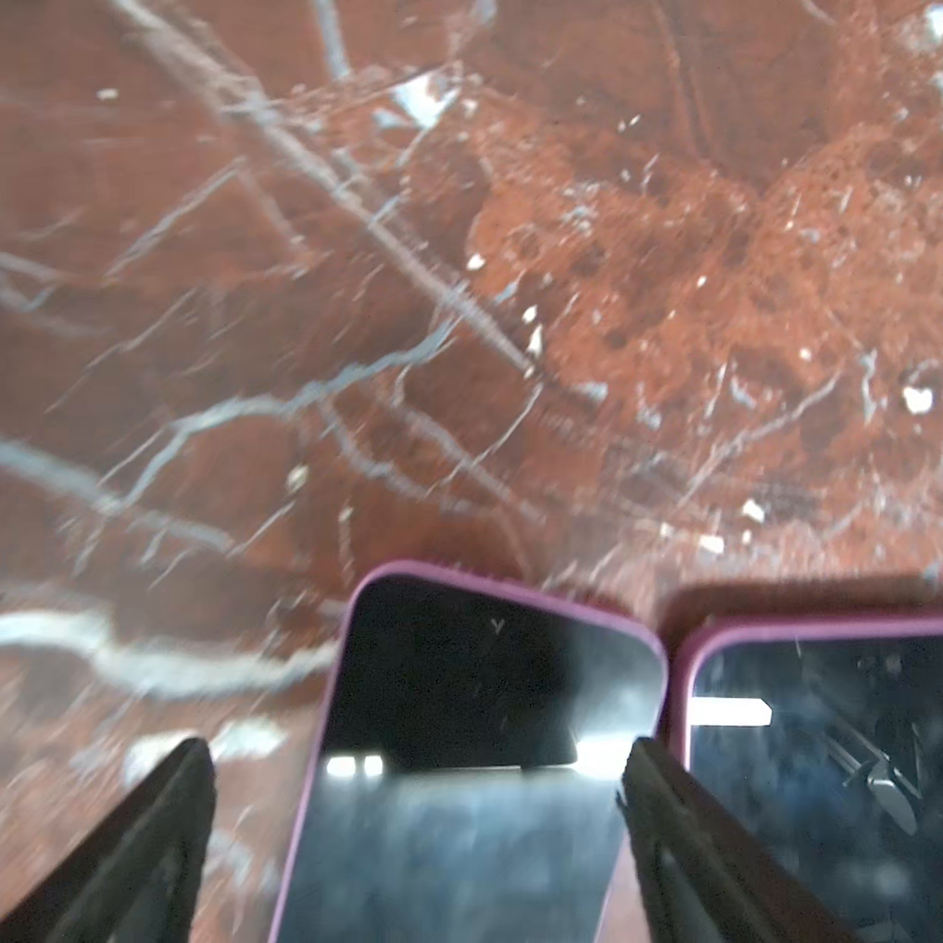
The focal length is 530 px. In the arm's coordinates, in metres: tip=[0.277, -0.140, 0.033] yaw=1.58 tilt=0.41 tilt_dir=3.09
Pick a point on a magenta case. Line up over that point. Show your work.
Magenta case: pixel (402, 567)
Going straight down, the gripper lands at: (416, 709)
Error right in the image ≈ -0.003 m
Error up in the image ≈ 0.029 m
Image right, in the arm's axes = (cos(yaw), sin(yaw)) = (cos(1.58), sin(1.58)) = (-0.009, 1.000)
Image up, in the arm's axes = (-sin(yaw), cos(yaw)) = (-1.000, -0.009)
Move = error right × image right + error up × image up = -0.003 × (-0.009, 1.000) + 0.029 × (-1.000, -0.009) = (-0.029, -0.003) m
Goal = tip + move = (0.277, -0.140) + (-0.029, -0.003) = (0.248, -0.143) m
Distance to move = √((-0.029)² + (-0.003)²) = 0.029 m
Lined up already (within 0.02 m)? 0.029 ≥ 0.02, so no
